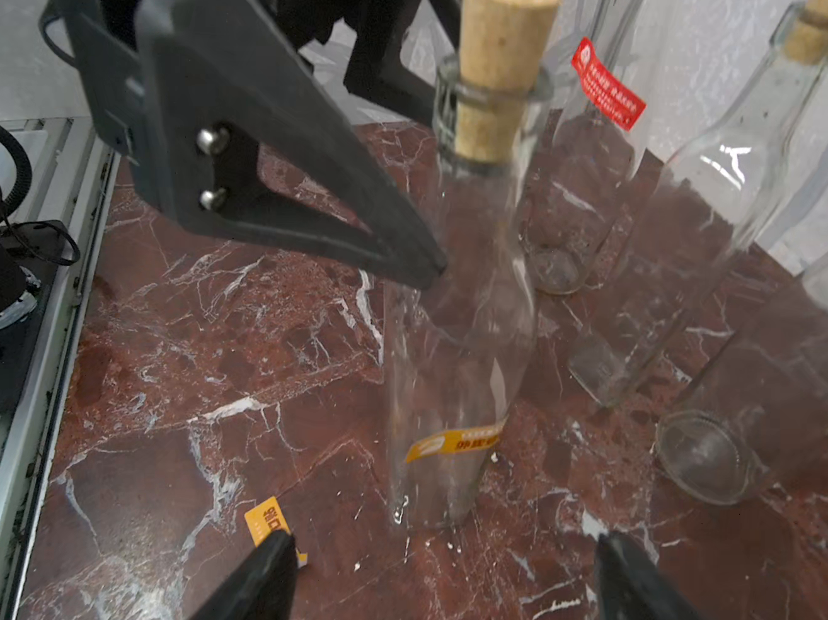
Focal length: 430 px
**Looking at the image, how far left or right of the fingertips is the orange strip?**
Right: 0.5 cm

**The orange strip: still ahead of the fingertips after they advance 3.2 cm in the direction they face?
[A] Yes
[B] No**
A

